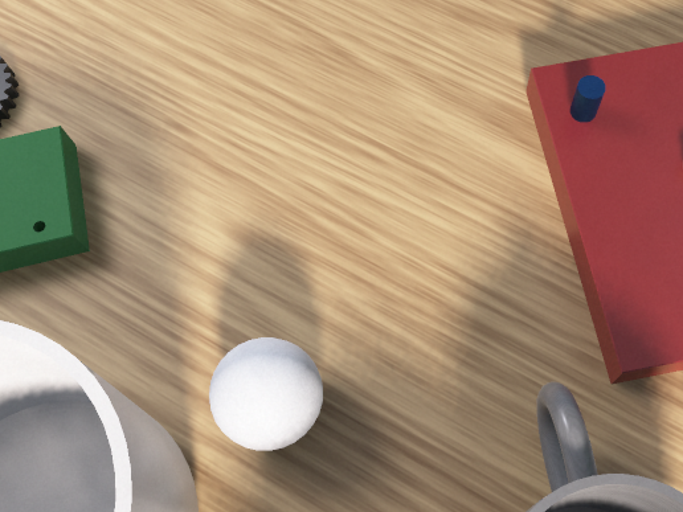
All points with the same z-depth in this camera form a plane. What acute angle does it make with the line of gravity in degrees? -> 67
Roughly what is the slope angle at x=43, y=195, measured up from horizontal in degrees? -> 0
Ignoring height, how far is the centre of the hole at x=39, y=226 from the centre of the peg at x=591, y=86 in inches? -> 9.4
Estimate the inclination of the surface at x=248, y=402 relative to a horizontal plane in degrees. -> 22
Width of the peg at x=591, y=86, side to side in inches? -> 0.5
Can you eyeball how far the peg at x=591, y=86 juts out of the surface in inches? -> 0.7
